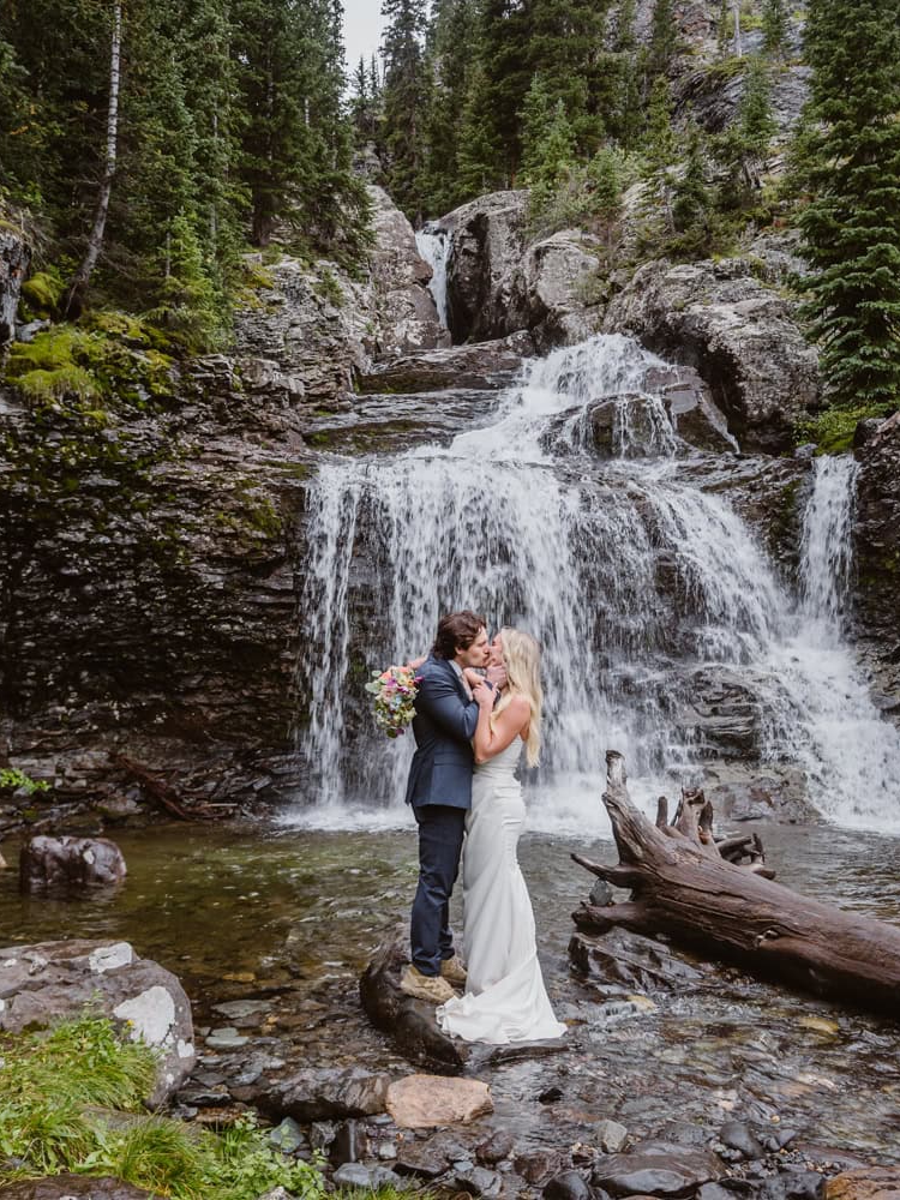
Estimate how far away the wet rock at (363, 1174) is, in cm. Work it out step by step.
Opposite edges: (331, 1175), (402, 1179)
Real size ≈ 31.5 cm
Apparent size = √((402 − 331)² + (1179 − 1175)²) = 71 px
Focal length ≈ 780 px
Depth = focal length × real size / apparent size = 780 × 31.5 / 71 = 346.1 cm
